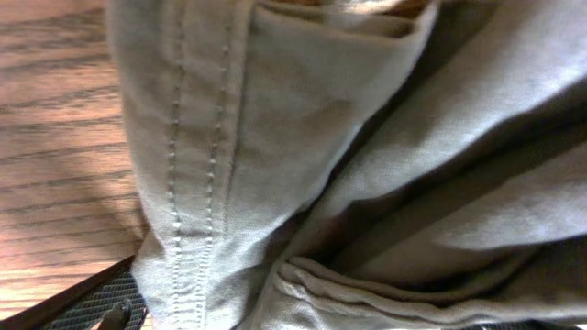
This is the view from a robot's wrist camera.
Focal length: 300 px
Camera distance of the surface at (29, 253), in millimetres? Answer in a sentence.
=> Seen from the camera, the surface at (29, 253) lies at a depth of 89mm.
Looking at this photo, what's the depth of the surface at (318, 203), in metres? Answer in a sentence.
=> Relative to the camera, the surface at (318, 203) sits at a depth of 0.077m.
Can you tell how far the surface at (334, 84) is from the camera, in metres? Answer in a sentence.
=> Measured from the camera, the surface at (334, 84) is 0.060m away.
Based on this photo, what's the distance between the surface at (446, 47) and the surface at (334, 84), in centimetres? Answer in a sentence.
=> The estimated distance from the surface at (334, 84) to the surface at (446, 47) is 2.3cm.
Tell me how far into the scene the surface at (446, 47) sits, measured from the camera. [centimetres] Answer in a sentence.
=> The z-distance from the camera to the surface at (446, 47) is 5.8cm.
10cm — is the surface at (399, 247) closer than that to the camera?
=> yes
